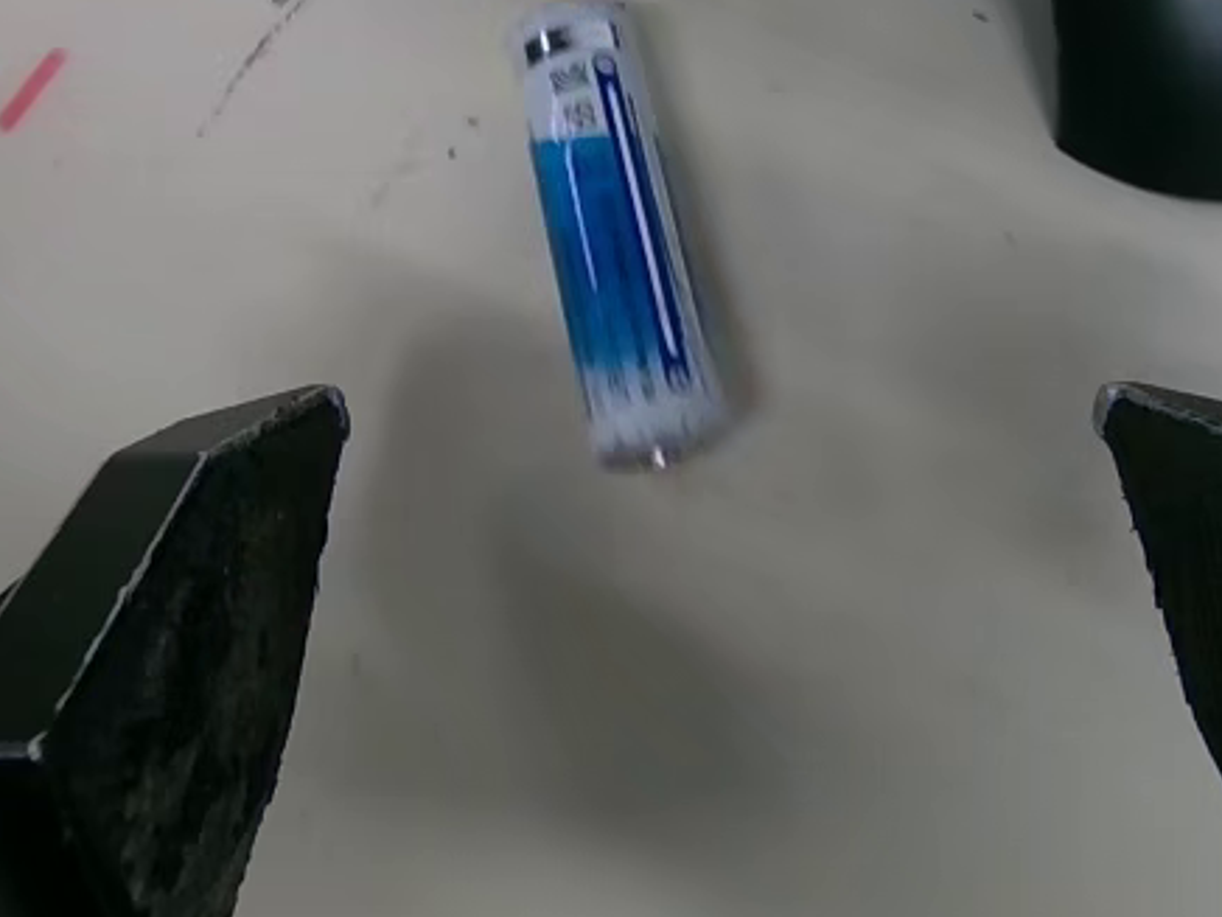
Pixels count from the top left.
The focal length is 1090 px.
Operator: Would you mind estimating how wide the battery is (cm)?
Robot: 1.4
